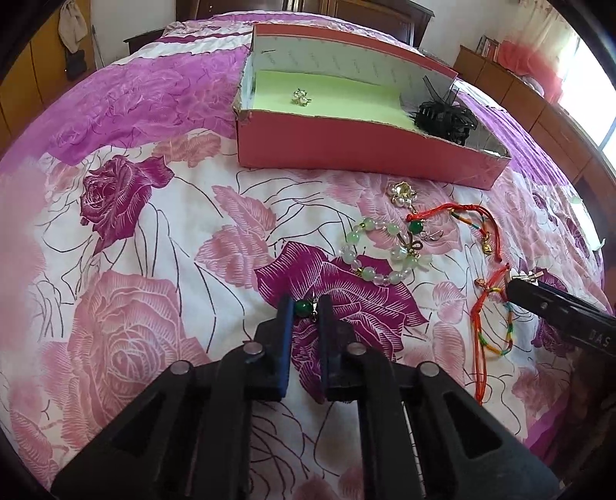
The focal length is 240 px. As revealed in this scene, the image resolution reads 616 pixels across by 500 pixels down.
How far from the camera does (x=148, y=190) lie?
0.119m

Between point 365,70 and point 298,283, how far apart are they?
0.273m

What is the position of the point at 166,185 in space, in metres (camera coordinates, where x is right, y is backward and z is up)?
(-0.087, -0.128, 0.038)

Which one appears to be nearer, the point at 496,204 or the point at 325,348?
the point at 325,348

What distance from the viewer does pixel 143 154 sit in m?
0.148

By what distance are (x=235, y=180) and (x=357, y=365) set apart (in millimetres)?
127

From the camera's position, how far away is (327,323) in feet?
0.297

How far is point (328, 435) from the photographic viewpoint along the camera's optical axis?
78mm

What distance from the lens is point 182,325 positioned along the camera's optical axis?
88 millimetres

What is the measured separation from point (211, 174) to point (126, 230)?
0.216 feet

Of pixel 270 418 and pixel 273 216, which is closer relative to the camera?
pixel 270 418

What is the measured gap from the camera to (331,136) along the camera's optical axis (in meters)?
0.140

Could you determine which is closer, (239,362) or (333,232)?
(239,362)

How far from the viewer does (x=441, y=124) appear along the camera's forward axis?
21.4 cm

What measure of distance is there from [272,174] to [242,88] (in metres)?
0.076

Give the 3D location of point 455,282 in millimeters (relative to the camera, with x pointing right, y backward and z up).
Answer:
(99, -131, -24)

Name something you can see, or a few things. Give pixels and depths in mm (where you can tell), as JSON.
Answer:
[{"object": "small gold earring", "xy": [301, 96], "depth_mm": 218}, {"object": "pale green bead bracelet", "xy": [379, 250]}, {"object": "green bead earring", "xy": [303, 307], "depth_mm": 110}, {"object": "red cord bracelet", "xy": [469, 207]}, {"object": "pink open box", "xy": [369, 153], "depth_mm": 155}]

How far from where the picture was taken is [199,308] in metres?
0.095
